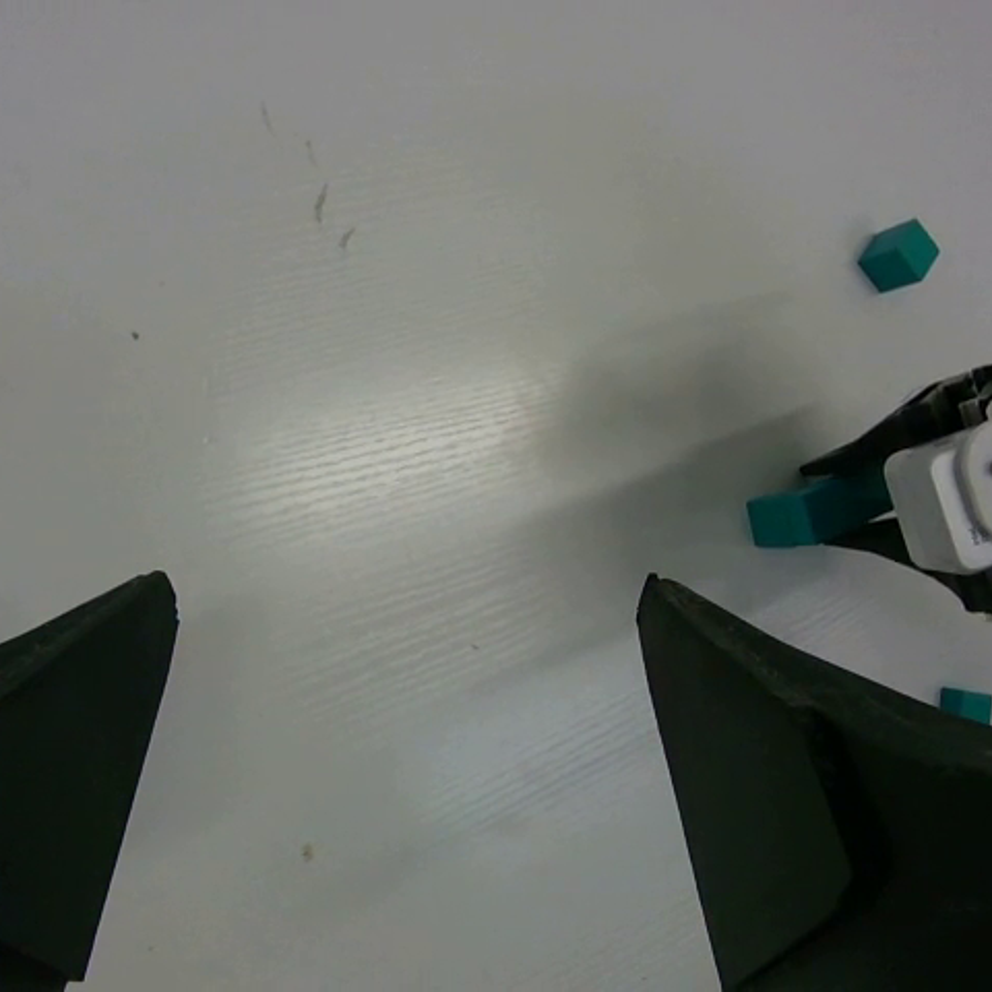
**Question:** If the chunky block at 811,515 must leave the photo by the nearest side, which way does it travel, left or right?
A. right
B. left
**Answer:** A. right

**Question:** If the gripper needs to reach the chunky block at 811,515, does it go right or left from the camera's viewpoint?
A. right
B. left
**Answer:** A. right

